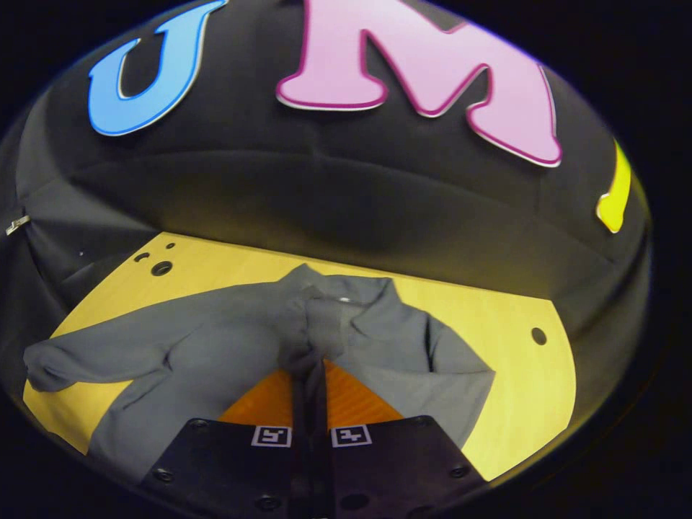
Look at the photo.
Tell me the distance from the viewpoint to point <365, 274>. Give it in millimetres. Approx. 461 millimetres
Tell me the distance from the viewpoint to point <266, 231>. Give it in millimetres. Approx. 413 millimetres
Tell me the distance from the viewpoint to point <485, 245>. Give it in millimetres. Approx. 364 millimetres
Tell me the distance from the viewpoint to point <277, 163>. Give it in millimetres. Approx. 279 millimetres
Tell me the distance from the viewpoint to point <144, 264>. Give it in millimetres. Approx. 384 millimetres
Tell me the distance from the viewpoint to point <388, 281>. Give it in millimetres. Approx. 422 millimetres
